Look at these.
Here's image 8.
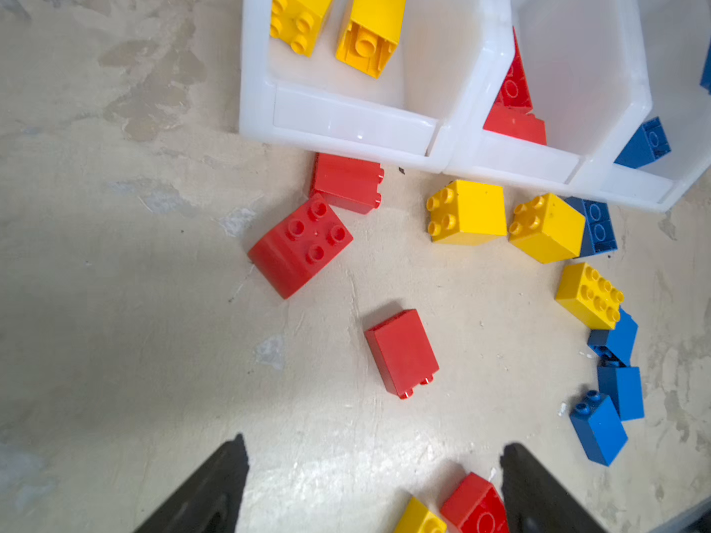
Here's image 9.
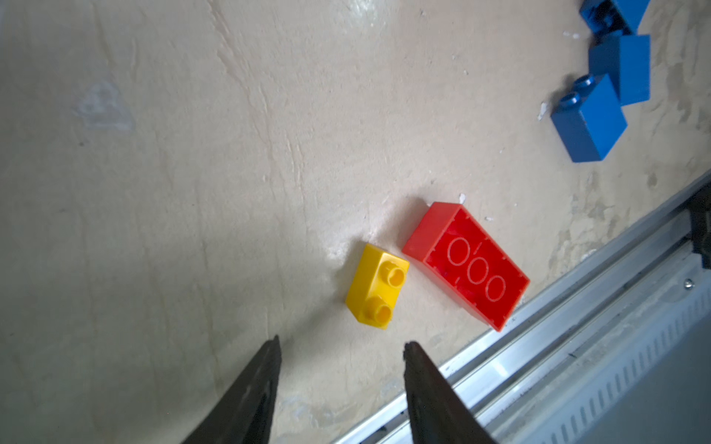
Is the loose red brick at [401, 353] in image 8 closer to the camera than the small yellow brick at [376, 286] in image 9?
No

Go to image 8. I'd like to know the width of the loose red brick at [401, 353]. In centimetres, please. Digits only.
3.4

